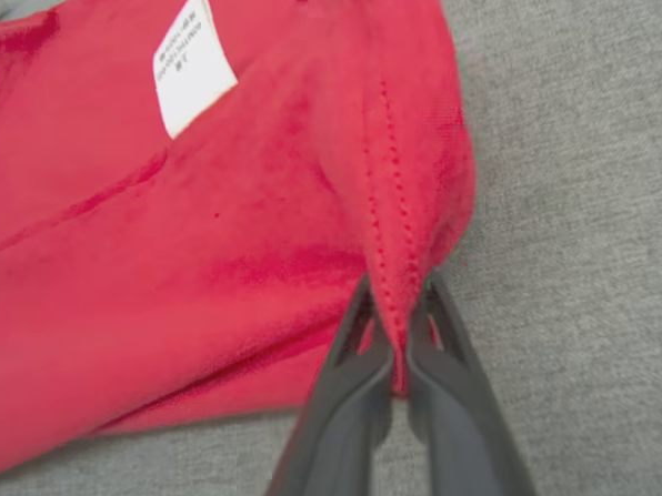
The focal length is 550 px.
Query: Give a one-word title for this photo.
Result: Gripping
Query: Is the red garment at (168, 219) more distant from the camera than 2.8 inches? Answer in JSON.
Result: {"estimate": true}
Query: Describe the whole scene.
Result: A dark gripper is pinching the edge of a soft red piece of cloth that lies on a grey woven surface. Two rows of stitching run down the gathered part of the cloth. A white label with dark printing is visible near the top left.
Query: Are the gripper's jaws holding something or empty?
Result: The jaws are pinched around part of the fabric.
